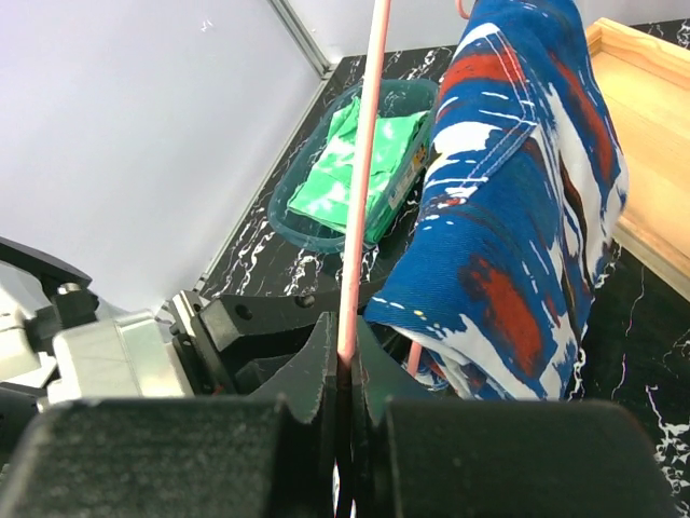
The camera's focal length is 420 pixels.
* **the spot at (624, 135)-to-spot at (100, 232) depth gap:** 228 mm.
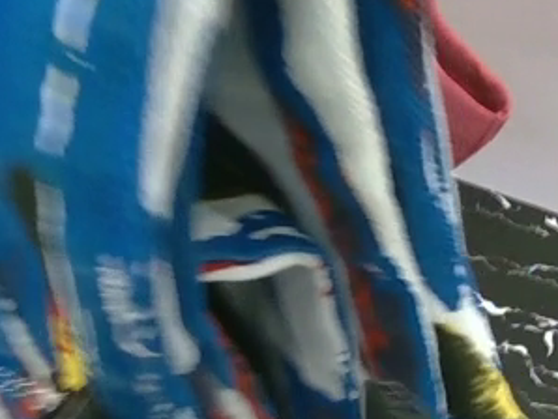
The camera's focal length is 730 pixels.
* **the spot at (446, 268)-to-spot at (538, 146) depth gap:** 498 mm.
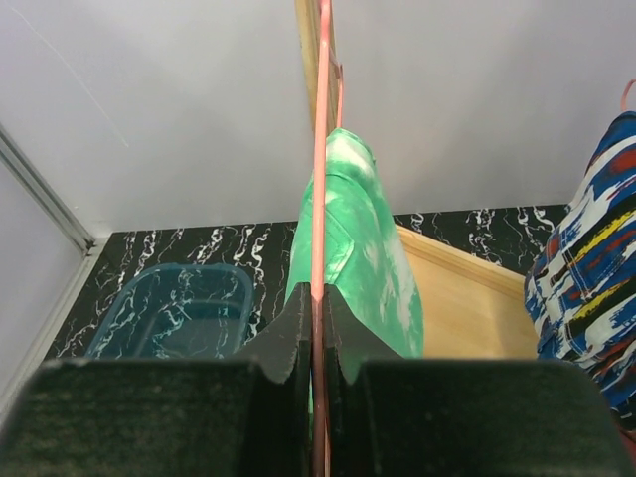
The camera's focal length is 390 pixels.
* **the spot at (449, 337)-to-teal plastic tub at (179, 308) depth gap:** 112 mm.
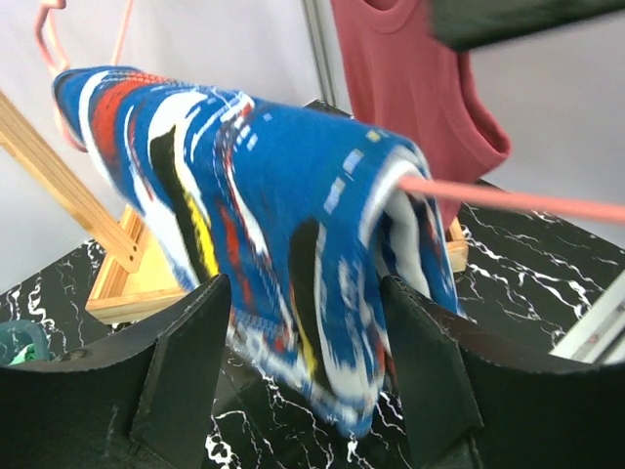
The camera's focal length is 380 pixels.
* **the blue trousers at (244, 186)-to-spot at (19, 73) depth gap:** 428 mm.
